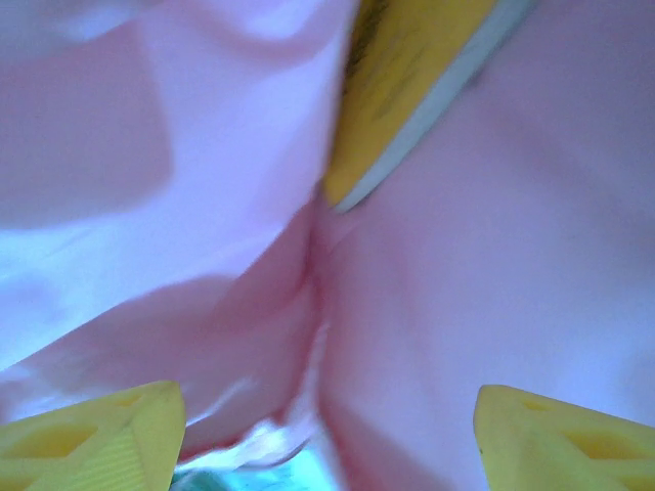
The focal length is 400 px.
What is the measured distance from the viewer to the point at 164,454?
85 millimetres

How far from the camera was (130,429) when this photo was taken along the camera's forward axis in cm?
7.1

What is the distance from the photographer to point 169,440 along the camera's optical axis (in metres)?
0.087

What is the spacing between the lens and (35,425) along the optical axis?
0.070 metres

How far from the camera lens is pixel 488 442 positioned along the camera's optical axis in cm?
8.7

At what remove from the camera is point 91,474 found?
0.198 ft

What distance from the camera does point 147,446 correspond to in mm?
78

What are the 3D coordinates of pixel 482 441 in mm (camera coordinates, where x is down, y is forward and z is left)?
(43, 90, -35)

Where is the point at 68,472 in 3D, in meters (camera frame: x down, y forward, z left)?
(0.032, 0.057, 0.037)

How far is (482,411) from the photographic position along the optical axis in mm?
90

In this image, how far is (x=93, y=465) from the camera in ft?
0.199

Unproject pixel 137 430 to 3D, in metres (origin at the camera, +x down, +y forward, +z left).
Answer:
(0.033, 0.073, 0.035)

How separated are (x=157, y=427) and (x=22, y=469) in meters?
0.025
